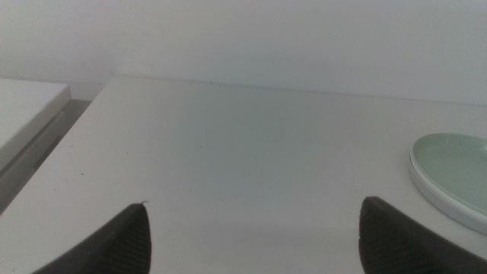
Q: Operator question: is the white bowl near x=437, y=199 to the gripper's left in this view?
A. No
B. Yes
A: A
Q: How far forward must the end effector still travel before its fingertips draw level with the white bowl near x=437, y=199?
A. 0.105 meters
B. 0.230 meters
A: B
